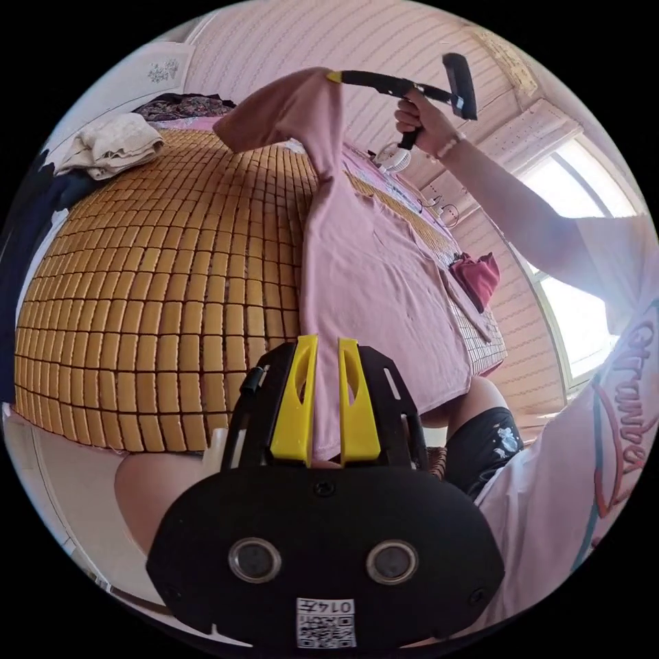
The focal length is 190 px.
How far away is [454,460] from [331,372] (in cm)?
35.3

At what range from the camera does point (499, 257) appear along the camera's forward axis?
1.29 meters

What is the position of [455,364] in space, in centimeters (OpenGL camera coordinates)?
(33.2, -7.6, -46.3)

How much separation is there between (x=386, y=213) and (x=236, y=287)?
0.60m

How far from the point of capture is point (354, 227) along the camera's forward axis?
43.2 centimetres

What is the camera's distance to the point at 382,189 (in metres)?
0.77

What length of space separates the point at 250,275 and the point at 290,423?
0.785ft

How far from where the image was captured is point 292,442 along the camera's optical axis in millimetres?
63

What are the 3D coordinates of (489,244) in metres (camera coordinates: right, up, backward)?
(1.462, 0.868, -1.339)

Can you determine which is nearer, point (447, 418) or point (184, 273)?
point (184, 273)

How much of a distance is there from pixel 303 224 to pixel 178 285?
25.8 centimetres

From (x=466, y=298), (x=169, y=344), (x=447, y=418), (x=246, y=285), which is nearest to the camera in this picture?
(x=169, y=344)

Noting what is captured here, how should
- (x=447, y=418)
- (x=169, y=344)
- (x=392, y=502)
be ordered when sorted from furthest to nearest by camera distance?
(x=447, y=418)
(x=169, y=344)
(x=392, y=502)

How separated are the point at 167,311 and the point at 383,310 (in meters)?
0.35

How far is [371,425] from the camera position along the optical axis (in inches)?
2.74

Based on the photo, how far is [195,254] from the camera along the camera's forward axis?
216 millimetres

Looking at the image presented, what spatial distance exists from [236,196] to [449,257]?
1044 millimetres

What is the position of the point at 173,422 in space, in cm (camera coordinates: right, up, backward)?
(-16.6, -8.9, -14.6)

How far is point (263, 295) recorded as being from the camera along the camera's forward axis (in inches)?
9.96

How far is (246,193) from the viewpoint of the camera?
0.30 meters

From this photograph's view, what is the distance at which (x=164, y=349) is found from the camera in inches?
6.39

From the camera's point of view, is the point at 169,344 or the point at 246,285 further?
the point at 246,285

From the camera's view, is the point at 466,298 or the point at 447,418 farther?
the point at 466,298
